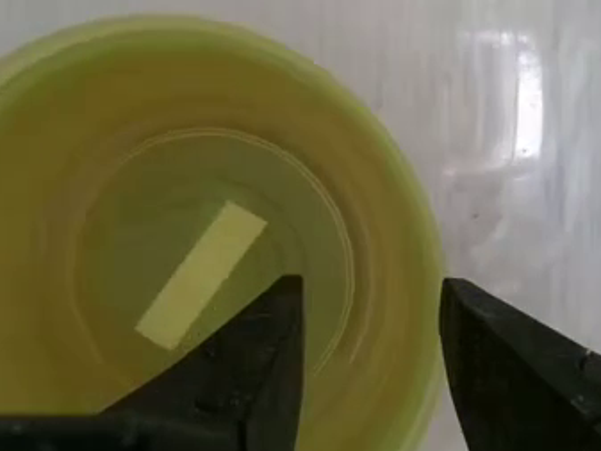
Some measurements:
Query: Between pixel (543, 220) and pixel (81, 444), what's closest to the camera?
Result: Pixel (81, 444).
Query: Please tell me the depth of pixel (371, 81) as seen from the camera.
Result: 16.7 cm.
Query: how far away is pixel (24, 32) from the camera in this shot
Result: 17.7 cm.
